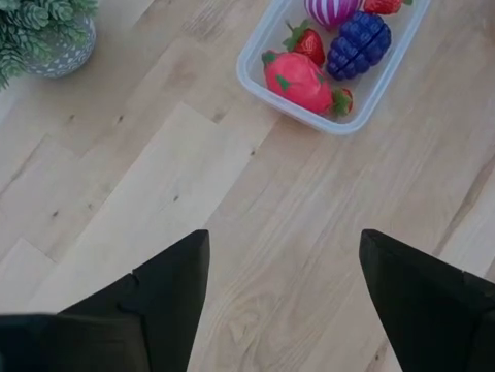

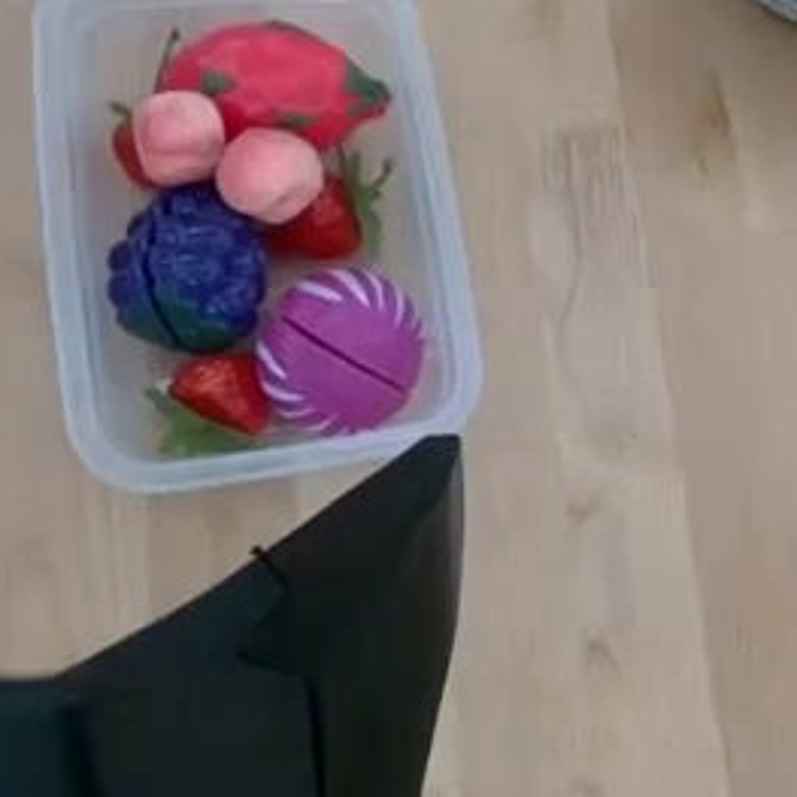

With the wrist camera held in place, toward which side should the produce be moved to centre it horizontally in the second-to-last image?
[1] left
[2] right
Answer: [1] left
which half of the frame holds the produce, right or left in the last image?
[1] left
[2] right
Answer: [1] left
